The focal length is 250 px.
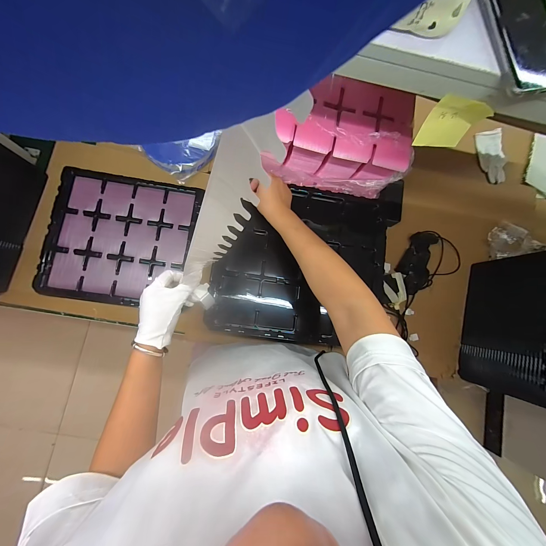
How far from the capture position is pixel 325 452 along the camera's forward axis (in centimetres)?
22.2

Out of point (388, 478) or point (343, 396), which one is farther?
point (343, 396)

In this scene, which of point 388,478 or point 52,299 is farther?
point 52,299

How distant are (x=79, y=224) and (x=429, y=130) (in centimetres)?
78.4

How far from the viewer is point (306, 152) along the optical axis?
534 millimetres

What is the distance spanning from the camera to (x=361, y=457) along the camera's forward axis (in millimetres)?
219

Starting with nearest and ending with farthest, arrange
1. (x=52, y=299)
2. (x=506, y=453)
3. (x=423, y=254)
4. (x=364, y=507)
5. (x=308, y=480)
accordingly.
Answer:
(x=364, y=507), (x=308, y=480), (x=52, y=299), (x=423, y=254), (x=506, y=453)

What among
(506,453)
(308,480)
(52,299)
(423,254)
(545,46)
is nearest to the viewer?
(308,480)

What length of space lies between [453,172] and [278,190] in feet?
2.389

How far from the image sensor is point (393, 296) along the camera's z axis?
0.669 m

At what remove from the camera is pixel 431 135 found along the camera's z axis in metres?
0.373

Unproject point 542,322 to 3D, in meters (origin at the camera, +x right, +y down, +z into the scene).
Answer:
(0.564, 0.104, 0.523)

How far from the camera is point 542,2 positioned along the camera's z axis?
0.288m

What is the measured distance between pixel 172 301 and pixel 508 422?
5.574ft

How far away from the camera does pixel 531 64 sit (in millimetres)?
277

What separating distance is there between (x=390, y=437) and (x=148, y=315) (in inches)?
14.07

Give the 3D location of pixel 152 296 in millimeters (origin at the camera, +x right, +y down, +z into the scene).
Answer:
(-194, 38, 401)

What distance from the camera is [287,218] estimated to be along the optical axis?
45.7cm

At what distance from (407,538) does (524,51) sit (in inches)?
18.74

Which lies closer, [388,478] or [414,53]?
[388,478]

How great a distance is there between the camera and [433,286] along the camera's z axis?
2.403 ft

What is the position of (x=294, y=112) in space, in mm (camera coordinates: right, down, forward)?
(41, -307, 479)

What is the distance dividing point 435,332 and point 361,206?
44.2cm
